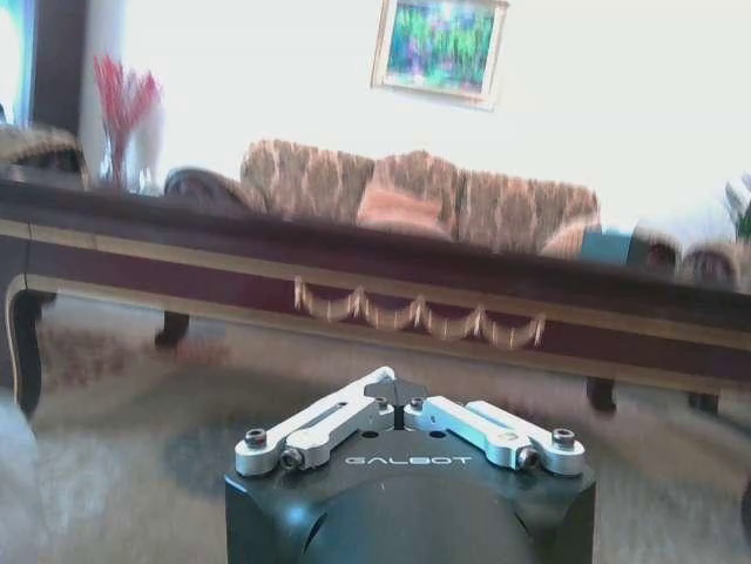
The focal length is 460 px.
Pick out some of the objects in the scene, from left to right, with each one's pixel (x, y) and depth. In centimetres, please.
1. glass vase: [113, 174]; 272.6 cm
2. red dried flower: [127, 96]; 274.7 cm
3. pink cushion: [386, 209]; 249.6 cm
4. framed painting: [435, 47]; 278.2 cm
5. patterned brown sofa: [496, 213]; 254.9 cm
6. teal box: [611, 247]; 113.5 cm

